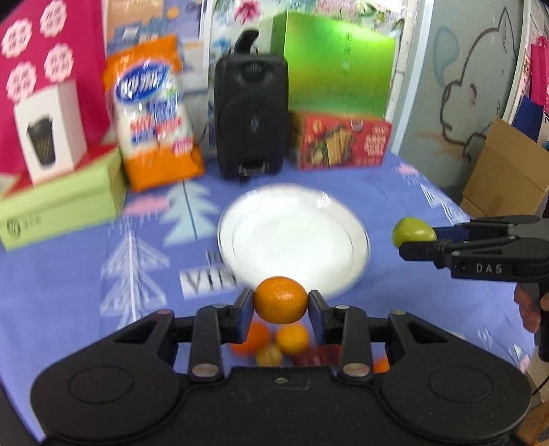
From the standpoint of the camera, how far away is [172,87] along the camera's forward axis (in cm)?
35.1

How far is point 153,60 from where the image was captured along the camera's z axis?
305 millimetres

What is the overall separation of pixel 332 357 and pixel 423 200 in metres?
0.405

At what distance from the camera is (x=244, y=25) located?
358 mm

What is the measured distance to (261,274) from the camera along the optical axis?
30.2 cm

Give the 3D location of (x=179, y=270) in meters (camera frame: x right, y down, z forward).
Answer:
(-0.125, 0.044, 0.296)

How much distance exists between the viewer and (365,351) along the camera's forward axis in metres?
0.068

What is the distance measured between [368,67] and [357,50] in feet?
0.159

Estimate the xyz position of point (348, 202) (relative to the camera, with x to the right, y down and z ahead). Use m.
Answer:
(0.117, -0.057, 0.432)

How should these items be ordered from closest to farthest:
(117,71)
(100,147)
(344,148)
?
(117,71)
(100,147)
(344,148)

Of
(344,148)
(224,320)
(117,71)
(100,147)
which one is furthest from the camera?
(344,148)

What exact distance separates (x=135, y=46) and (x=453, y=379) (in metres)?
0.545

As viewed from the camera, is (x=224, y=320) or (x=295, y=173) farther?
(x=295, y=173)

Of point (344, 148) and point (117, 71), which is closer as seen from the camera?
point (117, 71)

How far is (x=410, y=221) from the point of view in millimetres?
166

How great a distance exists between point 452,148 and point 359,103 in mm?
633

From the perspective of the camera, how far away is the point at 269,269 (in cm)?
31.4

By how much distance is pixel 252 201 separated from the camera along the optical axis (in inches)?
14.87

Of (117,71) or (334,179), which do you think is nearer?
(117,71)

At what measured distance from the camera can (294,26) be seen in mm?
342

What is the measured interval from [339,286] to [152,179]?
0.346 metres

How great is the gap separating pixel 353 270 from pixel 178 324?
0.251 m

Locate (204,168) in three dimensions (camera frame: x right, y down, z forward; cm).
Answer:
(-14.3, -12.4, 45.3)
